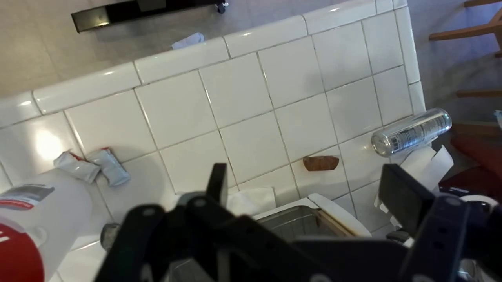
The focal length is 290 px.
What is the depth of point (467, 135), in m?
1.776
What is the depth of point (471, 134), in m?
1.752
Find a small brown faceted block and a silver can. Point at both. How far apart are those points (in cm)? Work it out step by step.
Small brown faceted block: at (321, 163), depth ≈ 56.4 cm
Silver can: at (411, 131), depth ≈ 56.6 cm
Offset in the image plane ≈ 18.9 cm
Depth offset = 56.6 − 56.4 = 0.2 cm
Straight-line distance = √(offset in the image plane² + depth offset²) = √(18.9² + 0.2²) = 18.9 cm
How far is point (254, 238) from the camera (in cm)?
8.7
